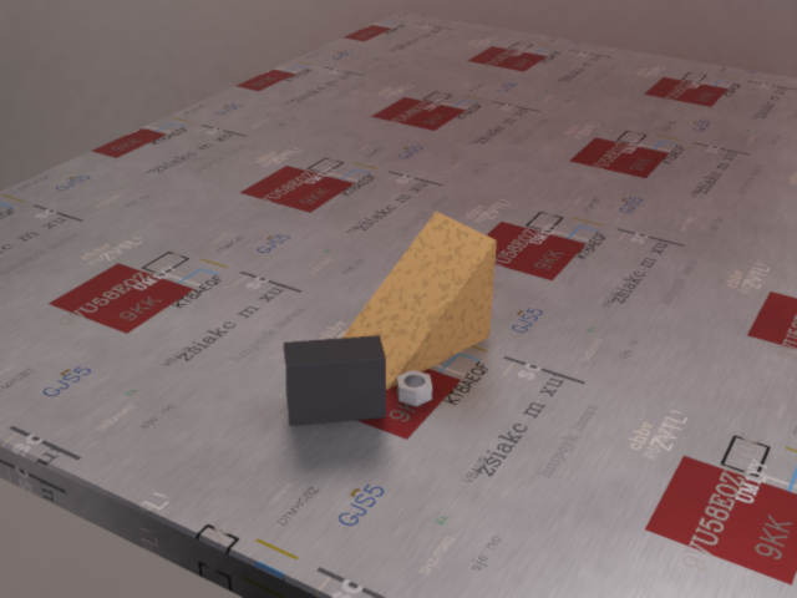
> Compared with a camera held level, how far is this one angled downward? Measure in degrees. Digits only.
31
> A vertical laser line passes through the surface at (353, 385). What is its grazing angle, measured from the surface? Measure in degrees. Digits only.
0
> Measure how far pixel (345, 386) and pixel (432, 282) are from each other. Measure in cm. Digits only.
10.0
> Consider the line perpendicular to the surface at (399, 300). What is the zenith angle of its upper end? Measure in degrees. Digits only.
38
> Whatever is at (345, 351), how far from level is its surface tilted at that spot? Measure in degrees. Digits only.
0
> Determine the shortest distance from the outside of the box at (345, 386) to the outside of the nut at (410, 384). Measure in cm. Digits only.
1.0
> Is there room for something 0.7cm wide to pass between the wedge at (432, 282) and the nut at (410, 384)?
Nope
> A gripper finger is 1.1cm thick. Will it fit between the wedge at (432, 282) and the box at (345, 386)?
Nope
